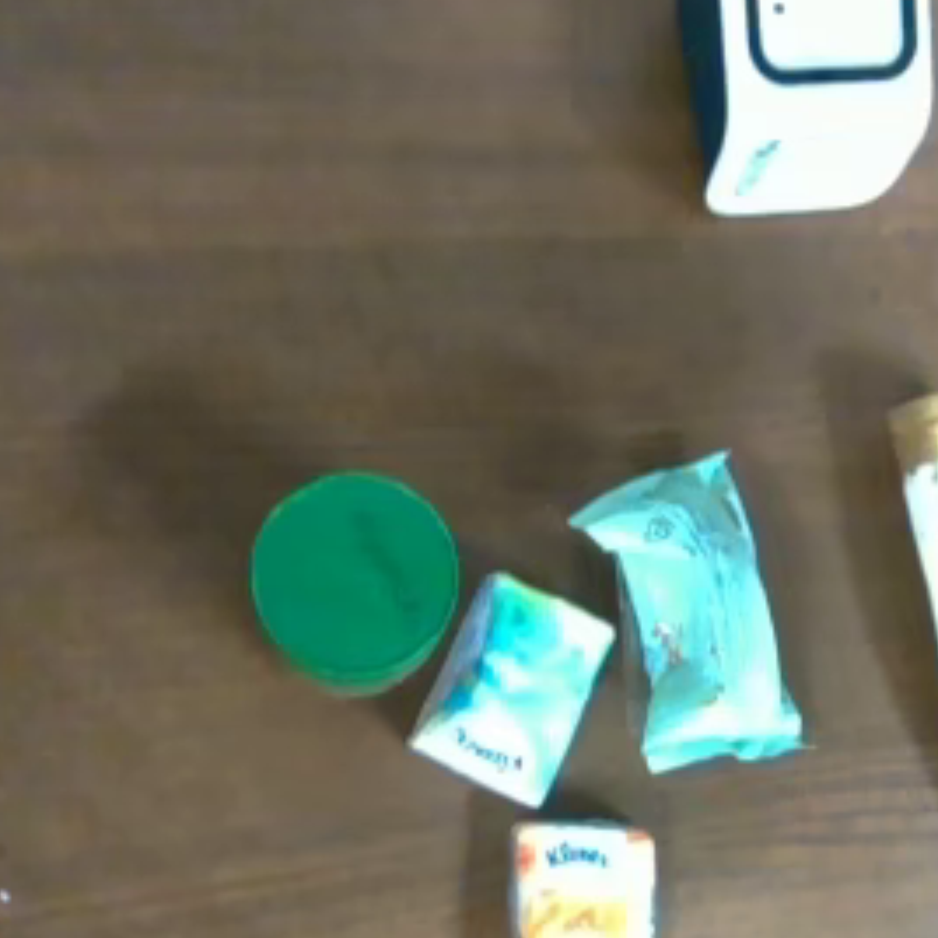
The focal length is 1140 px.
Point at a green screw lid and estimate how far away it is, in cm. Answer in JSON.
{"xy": [355, 568], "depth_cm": 36.2}
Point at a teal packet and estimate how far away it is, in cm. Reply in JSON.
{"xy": [666, 526], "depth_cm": 42.1}
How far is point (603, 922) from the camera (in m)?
0.418
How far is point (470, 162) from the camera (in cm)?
48.2
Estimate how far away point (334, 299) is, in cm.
46.1
